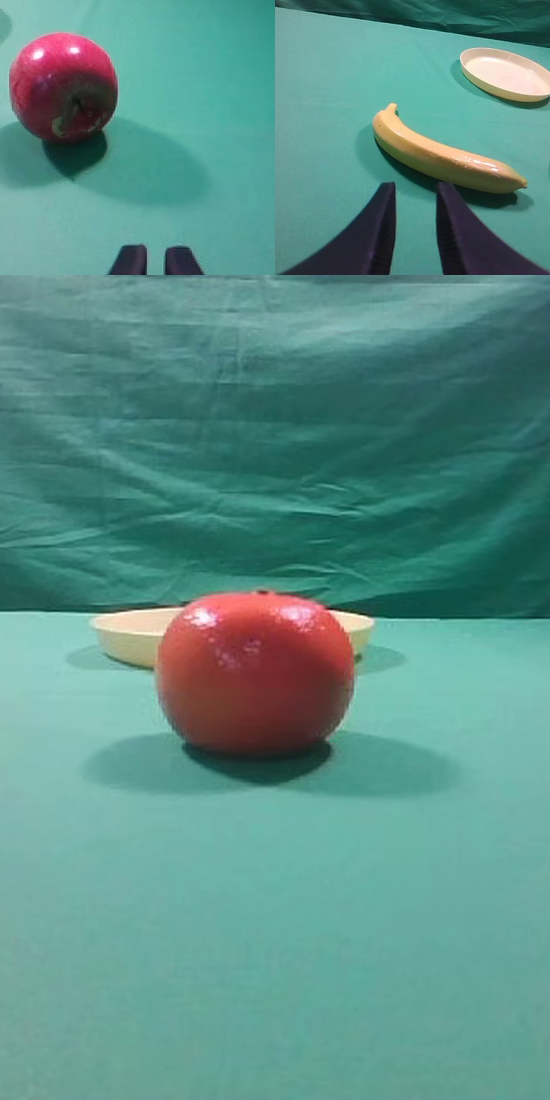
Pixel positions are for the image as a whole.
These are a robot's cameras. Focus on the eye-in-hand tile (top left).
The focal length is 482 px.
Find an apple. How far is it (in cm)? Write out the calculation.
Pixel: (62, 86)
Endpoints: (63, 32), (63, 141)
Size in the image = 141 - 32 = 109 px
Real size ≈ 7.8 cm
Depth = focal length × real size / size in the image = 482 × 7.8 / 109 = 34.5 cm
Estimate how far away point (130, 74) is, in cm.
46.7
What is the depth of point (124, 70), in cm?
47.4
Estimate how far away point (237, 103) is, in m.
0.438
